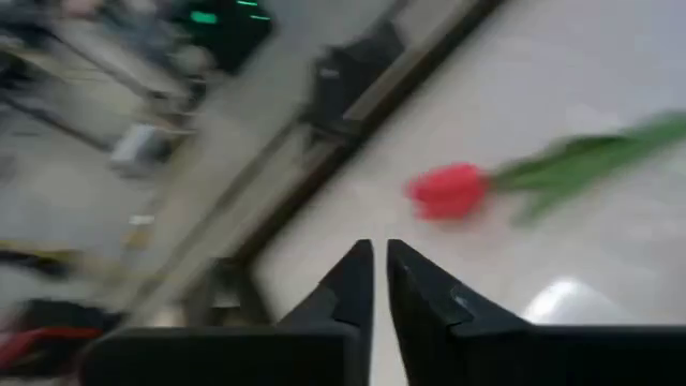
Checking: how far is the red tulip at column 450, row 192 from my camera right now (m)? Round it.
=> It's 0.2 m away.
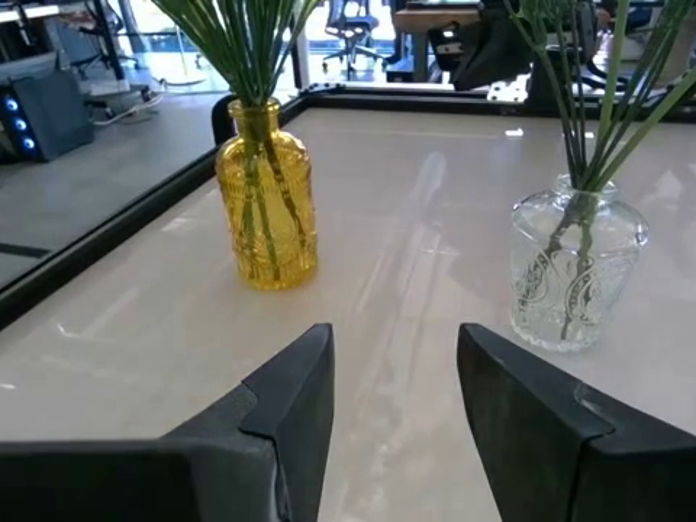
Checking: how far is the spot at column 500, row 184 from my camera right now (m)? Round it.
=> It's 0.5 m away.
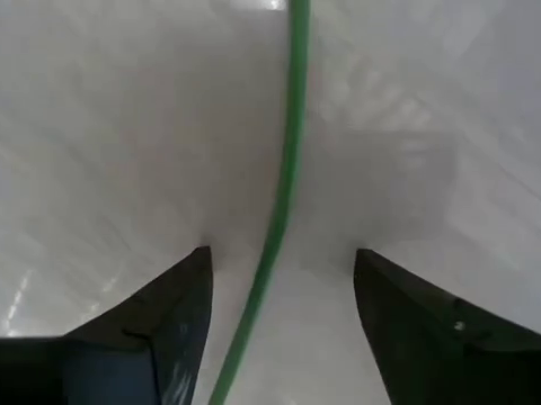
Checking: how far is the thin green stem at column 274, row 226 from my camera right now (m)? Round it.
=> It's 0.1 m away.
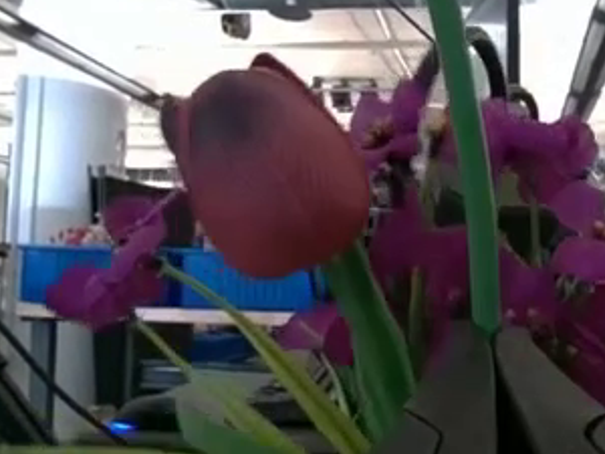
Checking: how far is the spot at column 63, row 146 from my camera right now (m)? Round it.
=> It's 4.2 m away.
